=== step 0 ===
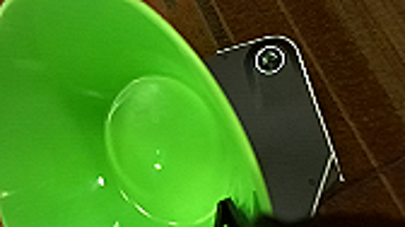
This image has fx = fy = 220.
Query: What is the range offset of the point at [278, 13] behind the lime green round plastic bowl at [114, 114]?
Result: About 523 millimeters.
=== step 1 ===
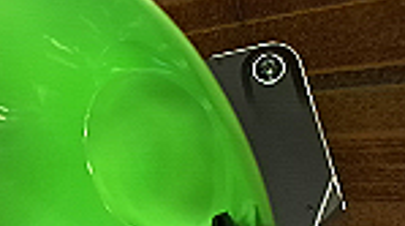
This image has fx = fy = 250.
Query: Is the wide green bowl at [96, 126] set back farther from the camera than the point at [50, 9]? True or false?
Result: True.
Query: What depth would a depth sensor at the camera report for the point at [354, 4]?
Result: Around 682 millimeters.
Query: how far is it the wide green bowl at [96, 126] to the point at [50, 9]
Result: That's roughly 76 millimeters.
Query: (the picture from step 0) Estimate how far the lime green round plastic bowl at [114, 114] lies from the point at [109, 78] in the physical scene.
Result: It's about 29 millimeters.
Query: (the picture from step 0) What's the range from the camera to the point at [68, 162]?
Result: It's roughly 161 millimeters from the lens.
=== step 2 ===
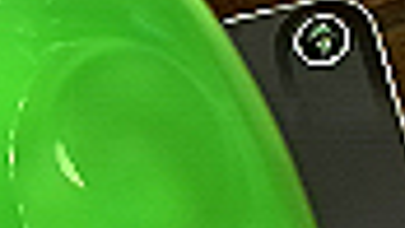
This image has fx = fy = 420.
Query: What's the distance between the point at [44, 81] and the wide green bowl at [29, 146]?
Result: Around 28 millimeters, point to point.
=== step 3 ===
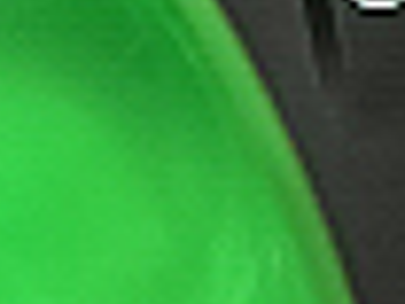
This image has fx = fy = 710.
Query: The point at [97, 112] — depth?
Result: Looks like 156 millimeters.
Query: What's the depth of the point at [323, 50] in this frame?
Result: The point at [323, 50] sits about 436 millimeters away.
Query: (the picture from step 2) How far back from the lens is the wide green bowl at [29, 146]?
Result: Looks like 176 millimeters.
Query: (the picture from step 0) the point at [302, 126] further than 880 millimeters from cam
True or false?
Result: False.
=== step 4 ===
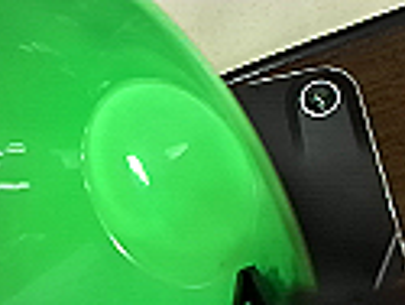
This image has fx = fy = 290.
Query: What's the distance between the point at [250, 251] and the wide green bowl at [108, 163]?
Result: Close to 98 millimeters.
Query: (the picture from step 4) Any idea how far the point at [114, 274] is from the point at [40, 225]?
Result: Roughly 54 millimeters in a straight line.
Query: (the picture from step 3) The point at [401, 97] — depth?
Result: Roughly 422 millimeters from the viewpoint.
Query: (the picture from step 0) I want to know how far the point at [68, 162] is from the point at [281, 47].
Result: Somewhere around 439 millimeters.
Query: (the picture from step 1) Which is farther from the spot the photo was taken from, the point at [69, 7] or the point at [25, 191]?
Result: The point at [25, 191] is further away.
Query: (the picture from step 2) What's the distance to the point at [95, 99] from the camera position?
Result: 170 millimeters from the camera.
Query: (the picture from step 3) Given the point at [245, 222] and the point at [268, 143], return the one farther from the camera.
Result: The point at [245, 222] is the more distant one.
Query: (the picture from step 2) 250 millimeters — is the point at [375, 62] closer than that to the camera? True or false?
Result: False.
